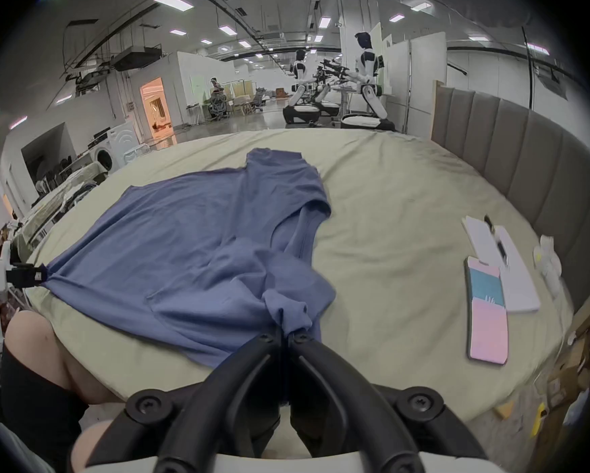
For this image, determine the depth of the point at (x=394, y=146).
About 661 millimeters.
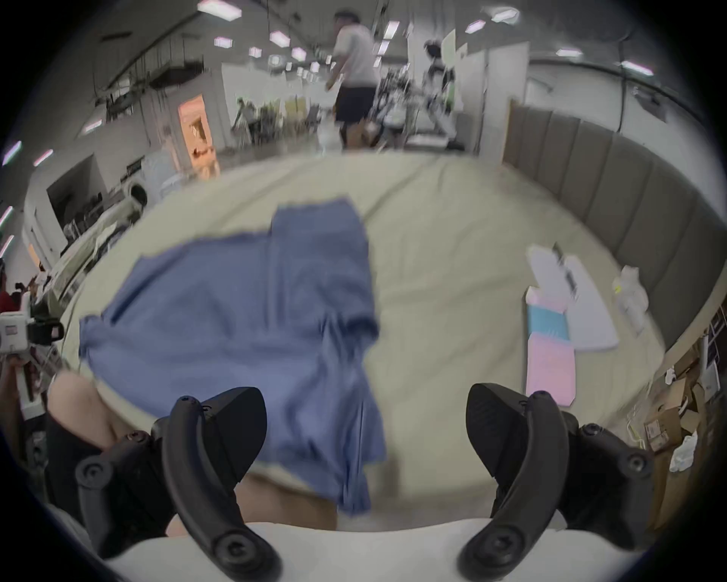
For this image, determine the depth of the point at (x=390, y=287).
About 285 millimeters.
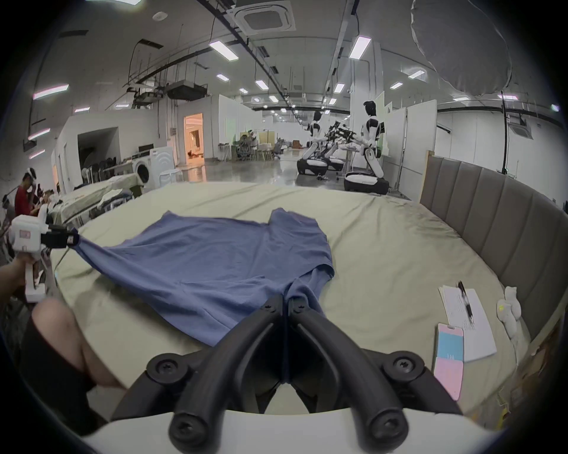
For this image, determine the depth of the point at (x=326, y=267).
About 358 millimeters.
